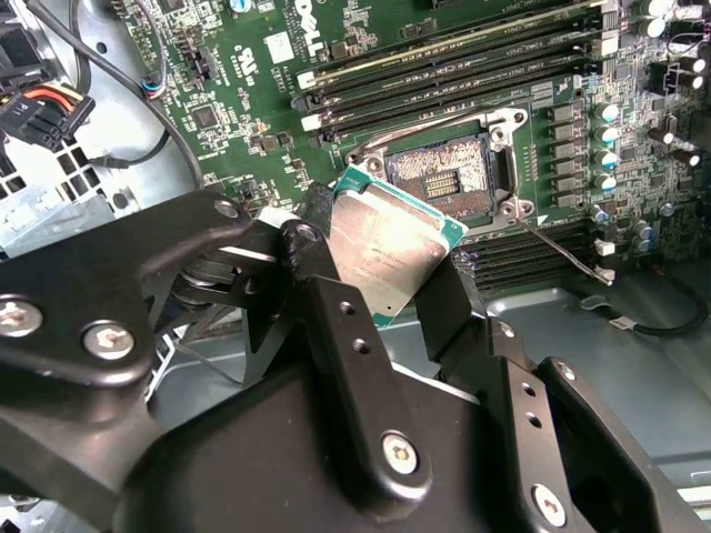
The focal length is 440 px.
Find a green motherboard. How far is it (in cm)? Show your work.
Pixel: (544, 113)
Opposite edges: (189, 142), (701, 142)
Apparent span = 701 - 189 = 512 px
Actual span ≈ 28.5 cm
Depth = focal length · actual span / apparent span = 440 · 28.5 / 512 = 24.5 cm
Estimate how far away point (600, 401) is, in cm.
10.3
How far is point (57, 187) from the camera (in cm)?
24.0
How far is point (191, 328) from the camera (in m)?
0.332
